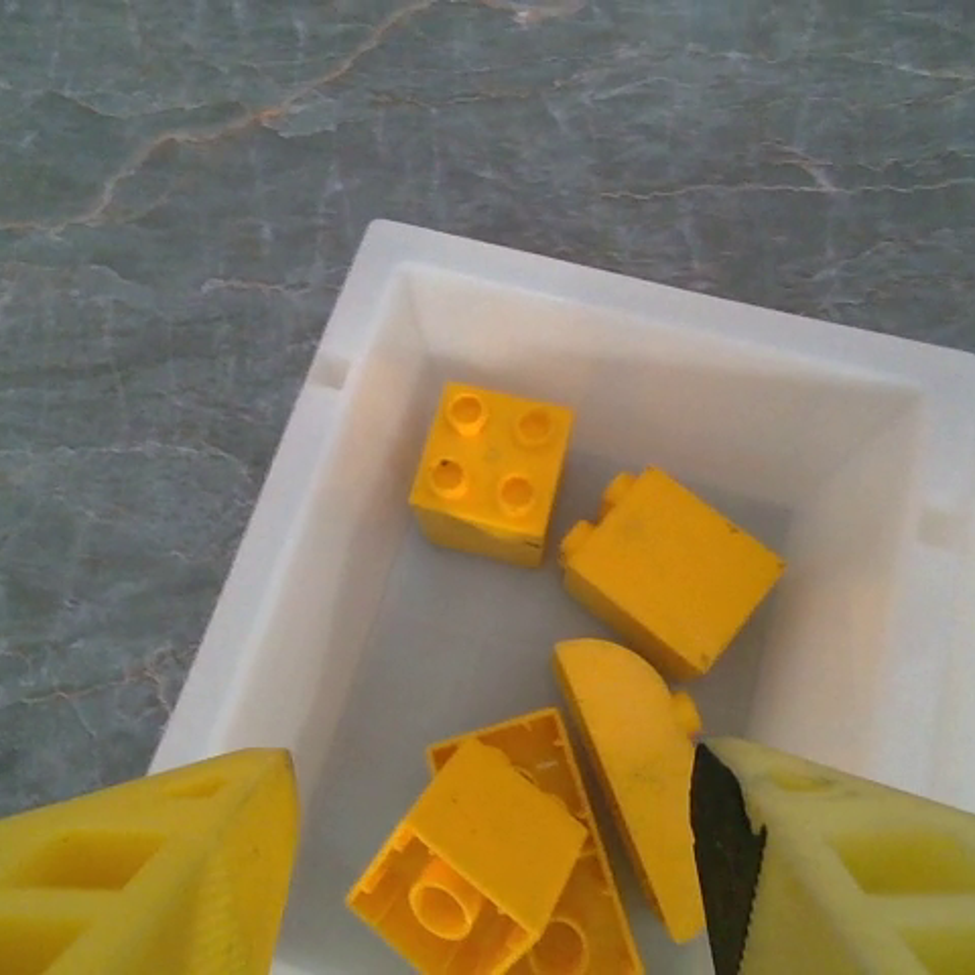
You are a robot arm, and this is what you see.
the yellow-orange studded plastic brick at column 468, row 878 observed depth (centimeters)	15.0
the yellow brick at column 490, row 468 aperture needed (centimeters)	3.2
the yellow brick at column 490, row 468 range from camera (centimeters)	18.1
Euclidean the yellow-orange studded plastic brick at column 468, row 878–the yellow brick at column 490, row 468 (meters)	0.084
